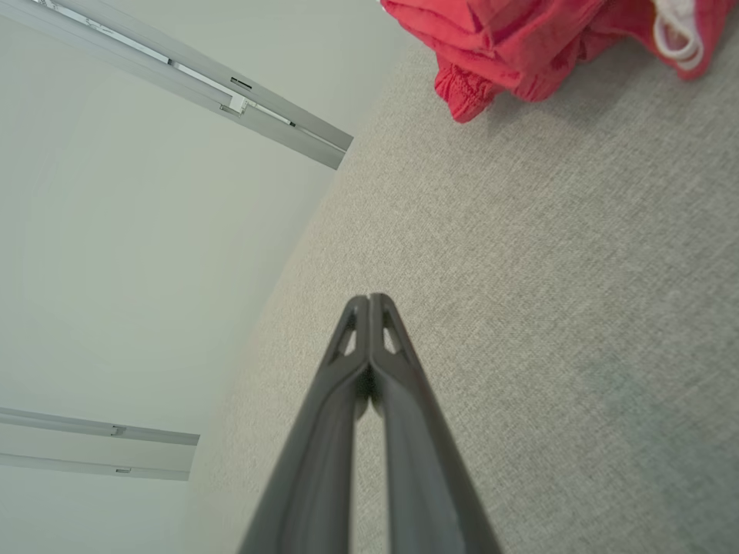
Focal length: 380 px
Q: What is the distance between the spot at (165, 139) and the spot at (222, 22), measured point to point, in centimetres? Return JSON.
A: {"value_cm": 19.9}
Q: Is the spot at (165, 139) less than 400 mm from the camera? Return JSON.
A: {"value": false}
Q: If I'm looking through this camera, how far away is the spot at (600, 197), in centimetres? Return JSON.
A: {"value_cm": 15.1}
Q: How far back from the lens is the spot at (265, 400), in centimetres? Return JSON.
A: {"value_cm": 37.9}
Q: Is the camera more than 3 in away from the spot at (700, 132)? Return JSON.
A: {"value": true}
